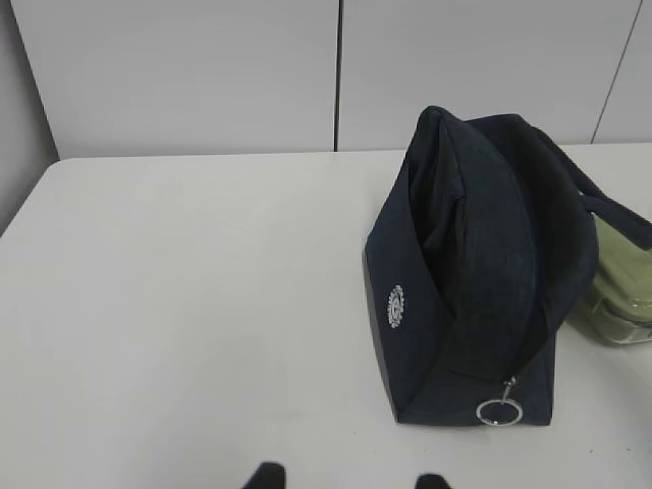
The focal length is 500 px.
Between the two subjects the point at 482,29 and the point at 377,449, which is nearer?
the point at 377,449

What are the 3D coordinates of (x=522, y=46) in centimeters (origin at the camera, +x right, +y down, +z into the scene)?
(25.4, -23.5, 65.4)

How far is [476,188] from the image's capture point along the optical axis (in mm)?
338

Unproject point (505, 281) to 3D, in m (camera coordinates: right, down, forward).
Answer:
(0.117, 0.035, 0.326)

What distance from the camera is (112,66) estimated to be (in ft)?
2.043

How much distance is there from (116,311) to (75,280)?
66 mm

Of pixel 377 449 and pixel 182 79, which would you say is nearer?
pixel 377 449

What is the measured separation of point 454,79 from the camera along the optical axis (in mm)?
675

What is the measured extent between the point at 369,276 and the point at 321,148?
0.880 feet

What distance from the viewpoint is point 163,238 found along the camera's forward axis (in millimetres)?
557

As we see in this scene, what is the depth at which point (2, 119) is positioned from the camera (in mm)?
599

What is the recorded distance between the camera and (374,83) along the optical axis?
66.9 cm

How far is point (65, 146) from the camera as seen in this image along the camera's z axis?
686 mm

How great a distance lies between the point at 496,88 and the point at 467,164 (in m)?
0.397

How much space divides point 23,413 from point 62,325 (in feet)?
0.287

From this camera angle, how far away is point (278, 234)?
1.846ft

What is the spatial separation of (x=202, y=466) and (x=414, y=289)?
0.204 m

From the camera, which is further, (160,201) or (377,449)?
(160,201)

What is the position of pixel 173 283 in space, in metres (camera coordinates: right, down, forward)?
(-0.153, 0.056, 0.506)

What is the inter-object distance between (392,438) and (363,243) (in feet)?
0.717

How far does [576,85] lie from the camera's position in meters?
0.695
